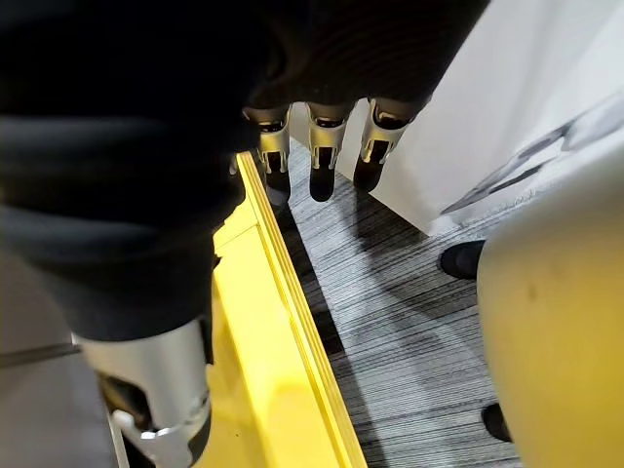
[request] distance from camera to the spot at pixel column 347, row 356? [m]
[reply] The spot at pixel column 347, row 356 sits about 0.661 m away.
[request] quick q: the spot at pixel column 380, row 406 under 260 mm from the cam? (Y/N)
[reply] N.
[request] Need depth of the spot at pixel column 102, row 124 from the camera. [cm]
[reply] That's 4.2 cm.
